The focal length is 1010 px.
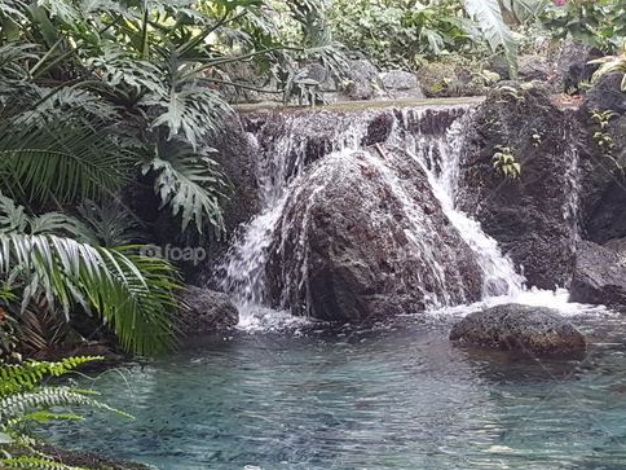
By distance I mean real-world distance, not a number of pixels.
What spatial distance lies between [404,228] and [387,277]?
58cm

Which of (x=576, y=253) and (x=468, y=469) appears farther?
(x=576, y=253)

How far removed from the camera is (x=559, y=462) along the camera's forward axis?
467cm

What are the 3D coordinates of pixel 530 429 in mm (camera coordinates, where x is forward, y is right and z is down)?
(5272, 1153, 1028)

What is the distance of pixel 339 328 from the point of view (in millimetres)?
8618

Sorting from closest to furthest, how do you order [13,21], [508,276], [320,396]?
[320,396]
[13,21]
[508,276]

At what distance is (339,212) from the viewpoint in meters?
9.16

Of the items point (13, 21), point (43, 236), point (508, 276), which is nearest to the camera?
point (43, 236)

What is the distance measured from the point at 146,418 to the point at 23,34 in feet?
13.8

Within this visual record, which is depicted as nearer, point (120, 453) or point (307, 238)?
point (120, 453)

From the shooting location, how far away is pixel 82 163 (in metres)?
4.83

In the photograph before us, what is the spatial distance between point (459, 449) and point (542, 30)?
390 inches

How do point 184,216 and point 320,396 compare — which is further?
point 184,216

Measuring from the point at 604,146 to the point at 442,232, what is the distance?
2049mm

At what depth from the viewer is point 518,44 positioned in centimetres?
1297

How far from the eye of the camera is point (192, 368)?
283 inches

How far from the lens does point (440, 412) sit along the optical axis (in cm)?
570

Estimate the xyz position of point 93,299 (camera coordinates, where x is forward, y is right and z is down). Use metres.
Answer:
(3.91, -0.82, 0.24)

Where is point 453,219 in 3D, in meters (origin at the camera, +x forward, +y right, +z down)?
(10.09, 1.42, -0.16)

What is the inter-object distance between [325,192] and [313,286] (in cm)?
89

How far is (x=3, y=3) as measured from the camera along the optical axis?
7827 millimetres

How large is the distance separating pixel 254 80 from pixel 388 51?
2.31 meters

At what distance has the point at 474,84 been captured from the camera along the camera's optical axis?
495 inches
